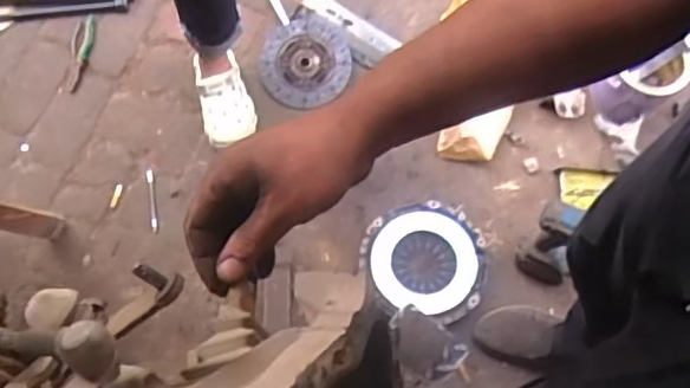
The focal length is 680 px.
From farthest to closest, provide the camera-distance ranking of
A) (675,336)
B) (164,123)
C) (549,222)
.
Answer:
(164,123) → (549,222) → (675,336)

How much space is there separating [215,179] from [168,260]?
1.00 meters

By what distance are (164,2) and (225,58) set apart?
0.24 m

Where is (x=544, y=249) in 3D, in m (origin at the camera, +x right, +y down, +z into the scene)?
(0.381, 0.105, 1.293)

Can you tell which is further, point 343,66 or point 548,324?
point 343,66

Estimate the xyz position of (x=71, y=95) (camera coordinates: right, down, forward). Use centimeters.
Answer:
(-59.5, -21.5, 146.9)

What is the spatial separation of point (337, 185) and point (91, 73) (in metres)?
1.21

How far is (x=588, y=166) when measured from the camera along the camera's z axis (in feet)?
4.72

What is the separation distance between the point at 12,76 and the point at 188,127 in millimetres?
397

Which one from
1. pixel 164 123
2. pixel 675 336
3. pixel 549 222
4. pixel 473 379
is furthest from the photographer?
pixel 164 123

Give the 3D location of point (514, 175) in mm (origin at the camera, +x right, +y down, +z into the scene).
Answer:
(367, -40, 1461)

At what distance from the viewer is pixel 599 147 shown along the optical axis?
1.43 m

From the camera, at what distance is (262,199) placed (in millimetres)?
440

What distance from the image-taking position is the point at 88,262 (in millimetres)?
1384

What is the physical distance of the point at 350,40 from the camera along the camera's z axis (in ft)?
4.98

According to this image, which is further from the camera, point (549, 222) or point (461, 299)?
point (461, 299)

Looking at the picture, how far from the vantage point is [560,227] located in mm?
1164

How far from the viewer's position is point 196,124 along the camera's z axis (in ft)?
4.74

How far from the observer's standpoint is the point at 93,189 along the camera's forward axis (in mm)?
1413

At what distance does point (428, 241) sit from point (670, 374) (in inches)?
33.33

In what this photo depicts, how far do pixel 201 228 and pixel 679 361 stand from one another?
0.40 m

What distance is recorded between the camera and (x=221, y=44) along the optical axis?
1358 mm

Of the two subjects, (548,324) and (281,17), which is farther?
(281,17)
